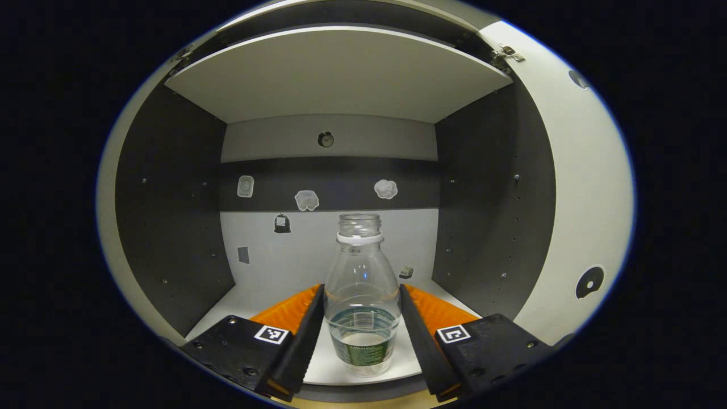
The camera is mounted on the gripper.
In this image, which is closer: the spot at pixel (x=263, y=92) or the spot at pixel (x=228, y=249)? Pretty sure it's the spot at pixel (x=263, y=92).
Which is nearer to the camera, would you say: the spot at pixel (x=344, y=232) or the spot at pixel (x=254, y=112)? The spot at pixel (x=344, y=232) is nearer.
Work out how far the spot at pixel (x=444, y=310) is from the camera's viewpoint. It's about 3.7 inches away.
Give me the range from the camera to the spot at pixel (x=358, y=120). I'd estimate 13.2 inches.
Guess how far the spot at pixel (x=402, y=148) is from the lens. It's about 13.8 inches away.
